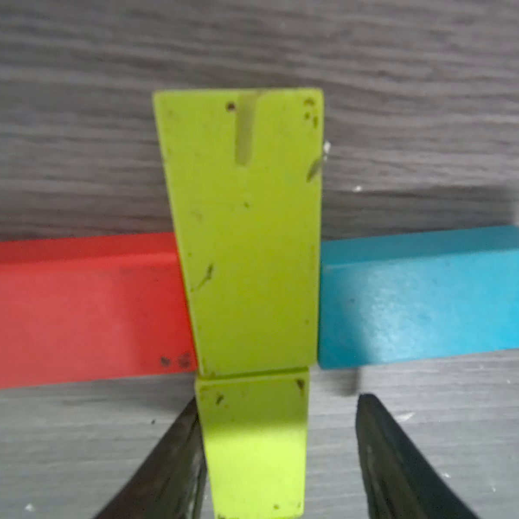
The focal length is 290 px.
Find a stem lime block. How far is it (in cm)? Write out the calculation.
Location: (255, 445)
Endpoints: (203, 445), (306, 445)
Span in the image = 306 - 203 = 103 px
Actual span ~ 2.9 cm
Distance from the camera = focal length * actual span / span in the image = 290 * 2.9 / 103 = 8.2 cm
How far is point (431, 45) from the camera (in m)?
0.061
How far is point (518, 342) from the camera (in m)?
0.079
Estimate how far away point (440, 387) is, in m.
0.101
